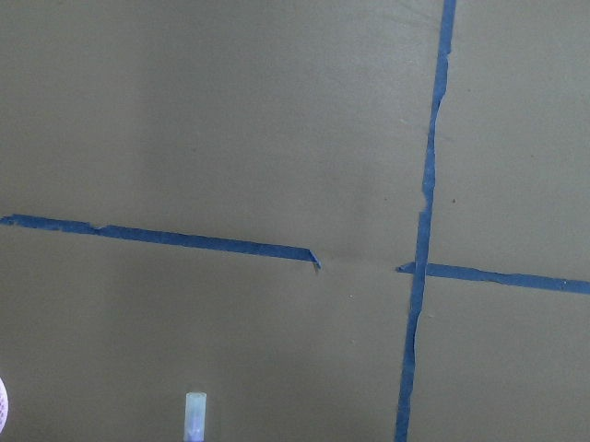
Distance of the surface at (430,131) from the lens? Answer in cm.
About 34.9 centimeters.
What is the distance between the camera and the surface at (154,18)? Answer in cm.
35.6 centimeters, roughly.
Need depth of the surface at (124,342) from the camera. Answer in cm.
The camera is 34.4 centimeters from the surface at (124,342).
